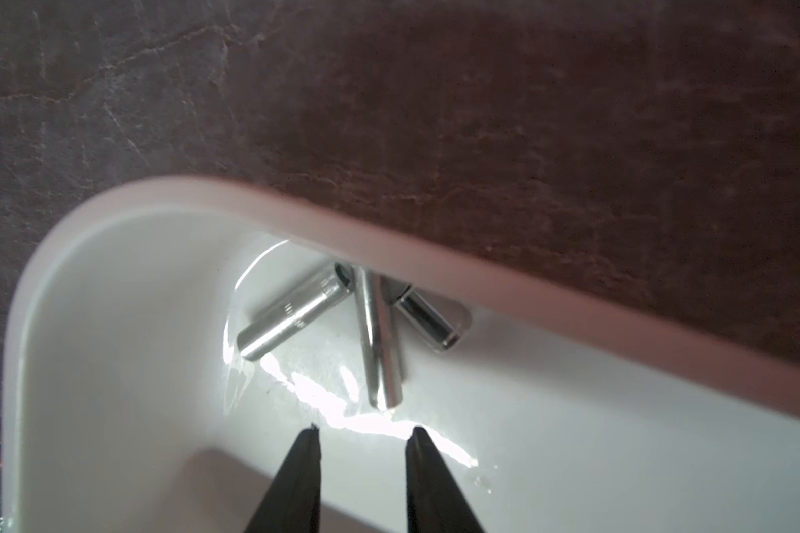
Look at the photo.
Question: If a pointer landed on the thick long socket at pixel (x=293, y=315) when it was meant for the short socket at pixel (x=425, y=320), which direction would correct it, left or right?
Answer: right

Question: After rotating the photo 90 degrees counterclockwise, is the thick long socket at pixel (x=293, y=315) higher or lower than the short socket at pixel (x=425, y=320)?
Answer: lower

